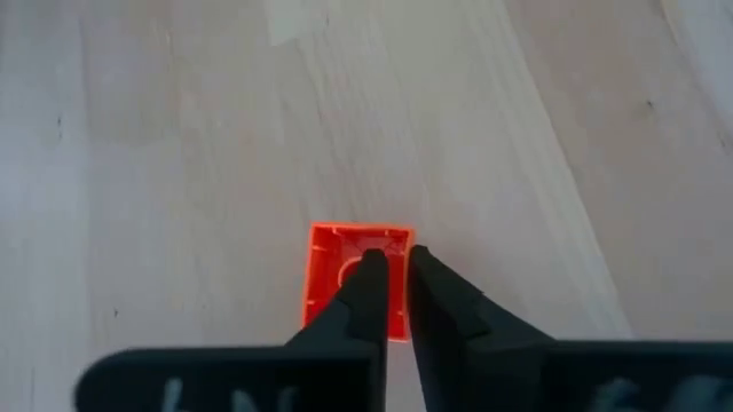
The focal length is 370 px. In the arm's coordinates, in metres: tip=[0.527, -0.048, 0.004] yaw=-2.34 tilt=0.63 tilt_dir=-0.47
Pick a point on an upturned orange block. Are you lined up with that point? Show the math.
Upturned orange block: pixel (326, 260)
Spot straight below the gripper: (406, 269)
Error right in the picture ~ -0.020 m
Error up in the picture ~ 0.001 m
Picture right, in the arm's axes = (cos(yaw), sin(yaw)) = (cos(-2.34), sin(-2.34)) = (-0.696, -0.718)
Picture up, in the arm's axes = (-sin(yaw), cos(yaw)) = (0.718, -0.696)
Move = error right * picture right + error up * picture up = -0.020 * (-0.696, -0.718) + 0.001 * (0.718, -0.696) = (0.015, 0.014) m
Goal = tip + move = (0.527, -0.048) + (0.015, 0.014) = (0.542, -0.034) m
Distance to move = sqrt(0.015**2 + 0.014**2) = 0.021 m
Lined up (within 0.02 m)? 0.021 >= 0.02, so no
